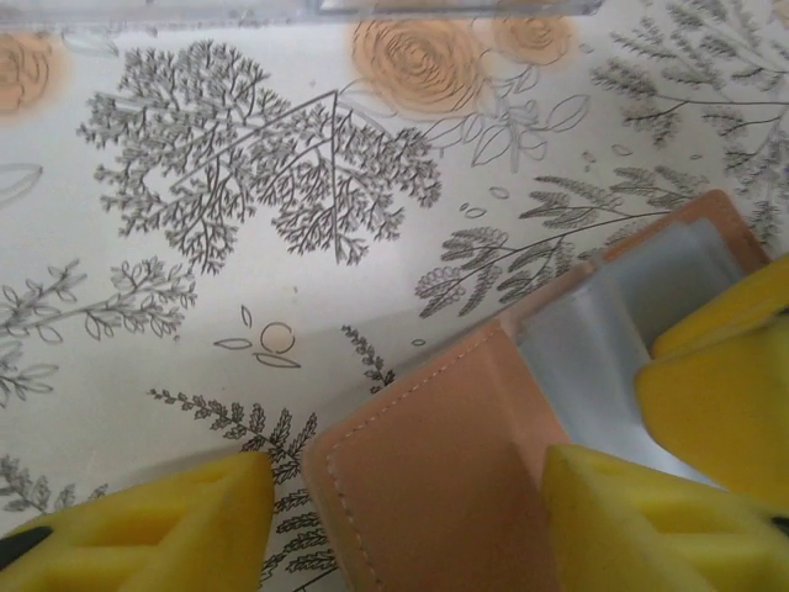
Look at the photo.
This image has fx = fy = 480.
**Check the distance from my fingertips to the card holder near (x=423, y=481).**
0.004 metres.

